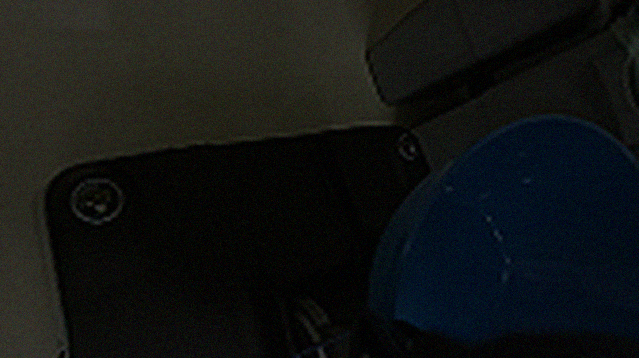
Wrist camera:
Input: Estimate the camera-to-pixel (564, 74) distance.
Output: It's about 0.693 meters away.
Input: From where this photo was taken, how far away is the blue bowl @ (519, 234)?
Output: It's 0.199 meters away.
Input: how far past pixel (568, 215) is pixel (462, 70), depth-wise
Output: Roughly 0.674 meters farther from the camera.
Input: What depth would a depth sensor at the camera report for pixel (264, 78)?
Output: It's 0.904 meters away.
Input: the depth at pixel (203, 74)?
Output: About 0.832 meters from the camera.
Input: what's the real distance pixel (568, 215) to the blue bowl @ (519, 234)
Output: About 0.026 meters apart.
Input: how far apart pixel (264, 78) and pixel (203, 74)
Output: 0.154 meters or so.
